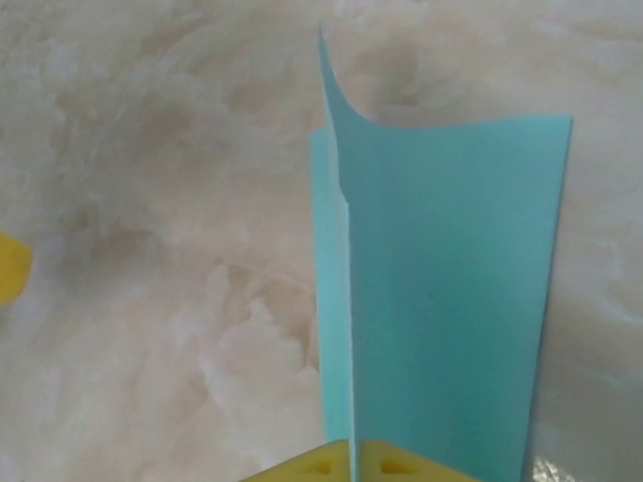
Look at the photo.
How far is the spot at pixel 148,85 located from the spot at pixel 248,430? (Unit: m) Roughly 0.166 meters in a straight line.
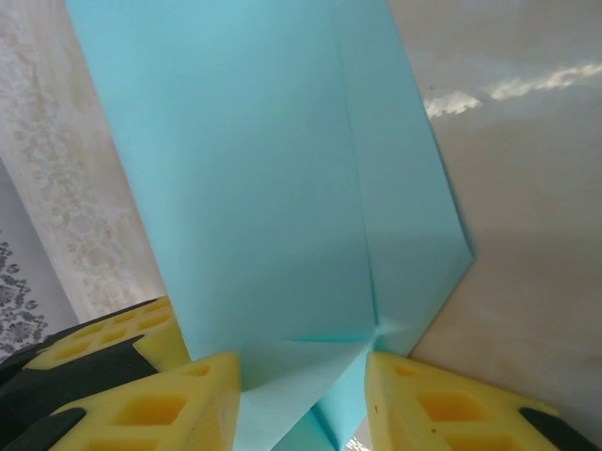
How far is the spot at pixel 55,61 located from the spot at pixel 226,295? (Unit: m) Roughly 0.167 meters in a straight line.
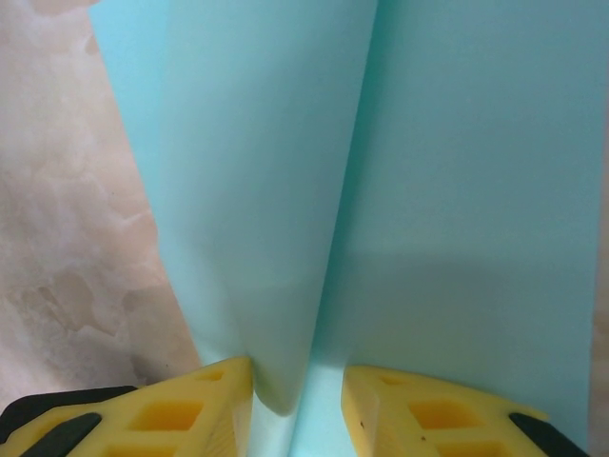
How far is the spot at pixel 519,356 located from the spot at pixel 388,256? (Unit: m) Roughly 0.029 meters in a straight line.
